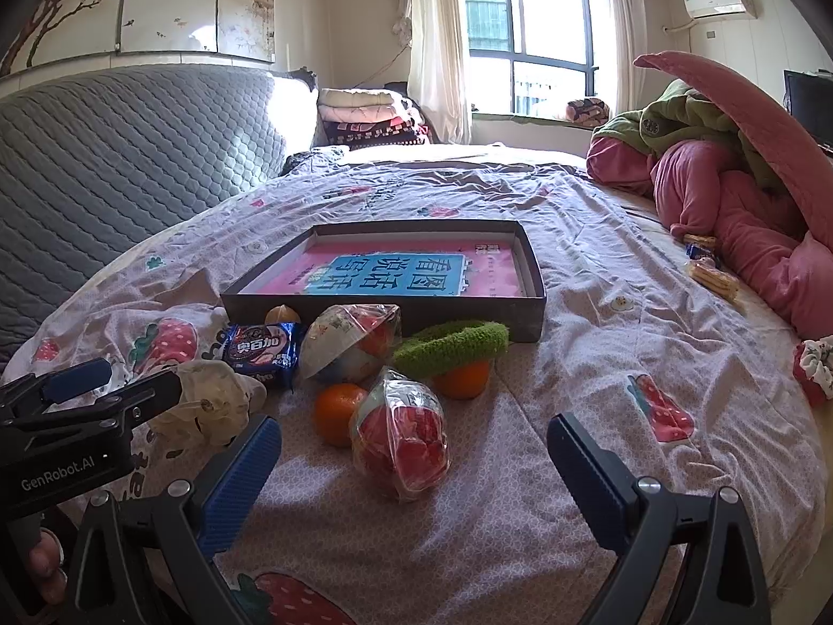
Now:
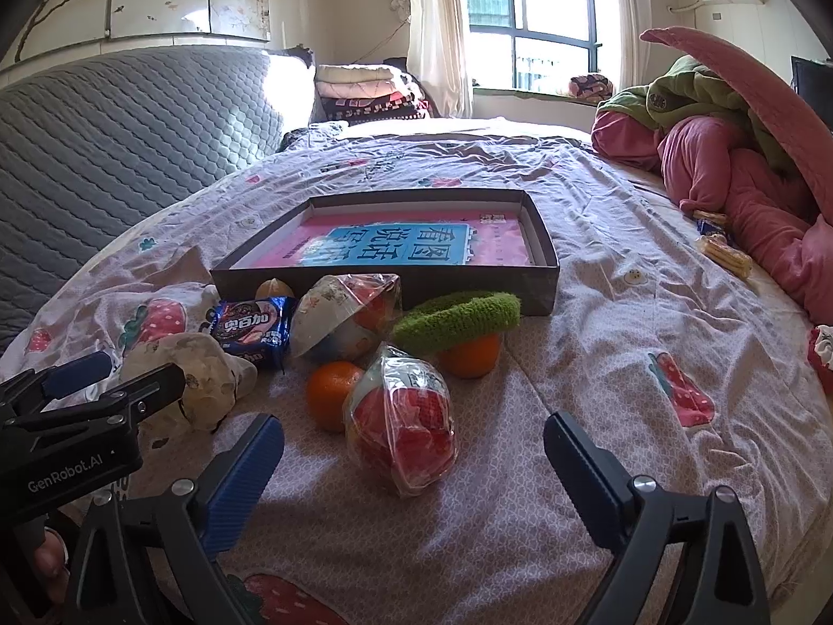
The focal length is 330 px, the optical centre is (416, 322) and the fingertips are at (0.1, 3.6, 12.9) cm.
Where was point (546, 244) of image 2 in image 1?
[536, 274]
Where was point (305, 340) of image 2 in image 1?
[313, 363]
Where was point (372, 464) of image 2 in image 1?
[375, 473]
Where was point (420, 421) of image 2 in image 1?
[417, 434]
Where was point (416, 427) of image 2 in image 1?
[413, 439]
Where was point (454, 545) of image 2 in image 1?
[446, 545]
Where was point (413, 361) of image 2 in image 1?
[411, 383]
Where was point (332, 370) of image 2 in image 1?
[338, 390]
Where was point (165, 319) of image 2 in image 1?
[176, 338]
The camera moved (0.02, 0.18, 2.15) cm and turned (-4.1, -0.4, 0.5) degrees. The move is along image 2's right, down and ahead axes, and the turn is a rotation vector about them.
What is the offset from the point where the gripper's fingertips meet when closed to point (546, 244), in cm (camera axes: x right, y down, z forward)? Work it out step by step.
Match in image 1: (536, 274)
Lens distortion: small
With the camera's turn undone = (536, 274) rotated by (4.1, 0.4, -0.5) degrees = (540, 248)
Parallax in x = 540 - 546 = -6 px, too small to triangulate
Estimated depth ≈ 25.7 cm
Right of the camera ≈ 11.0 cm
Down from the camera ≈ -6.6 cm
Offset = (right, down, depth) - fingertips = (11.0, -6.6, 25.7) - (0.1, 3.6, 12.9) = (10.9, -10.2, 12.8) cm
Between the fingers? no
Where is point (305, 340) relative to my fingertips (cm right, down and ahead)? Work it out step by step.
Match in image 1: (313, 363)
Lens distortion: too large to triangulate
Estimated depth ≈ 17.5 cm
Right of the camera ≈ -6.2 cm
Down from the camera ≈ 1.0 cm
Offset = (right, down, depth) - fingertips = (-6.2, 1.0, 17.5) - (0.1, 3.6, 12.9) = (-6.3, -2.6, 4.6) cm
Between the fingers? no
